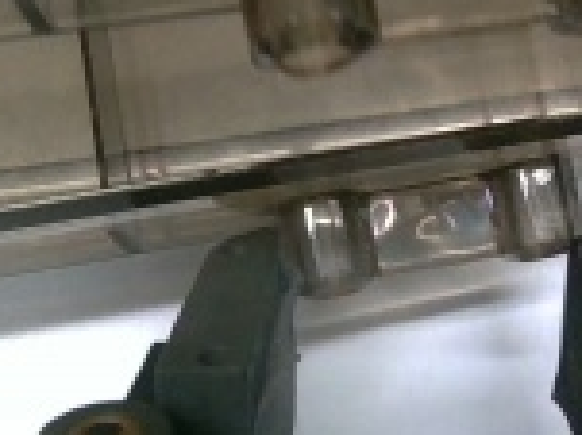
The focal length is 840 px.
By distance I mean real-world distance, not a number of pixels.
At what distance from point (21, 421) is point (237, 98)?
5.3cm

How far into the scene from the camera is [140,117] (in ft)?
0.316

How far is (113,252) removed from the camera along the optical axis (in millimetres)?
98

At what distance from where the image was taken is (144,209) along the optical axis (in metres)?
0.094

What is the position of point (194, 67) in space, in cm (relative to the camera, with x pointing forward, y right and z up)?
(9.7, -1.1, 1.7)

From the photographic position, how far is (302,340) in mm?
116

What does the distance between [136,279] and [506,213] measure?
1.71 inches

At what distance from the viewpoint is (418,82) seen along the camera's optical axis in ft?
0.315

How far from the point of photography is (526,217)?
9.1 centimetres

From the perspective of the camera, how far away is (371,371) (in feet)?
0.379

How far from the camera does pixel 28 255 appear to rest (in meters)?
0.098

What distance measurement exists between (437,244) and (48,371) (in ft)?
0.185

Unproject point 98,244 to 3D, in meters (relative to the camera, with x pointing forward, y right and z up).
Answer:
(0.097, -0.022, -0.003)

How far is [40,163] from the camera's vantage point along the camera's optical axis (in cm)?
9.6

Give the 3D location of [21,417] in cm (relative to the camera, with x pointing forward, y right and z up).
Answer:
(11.3, -3.6, -2.7)
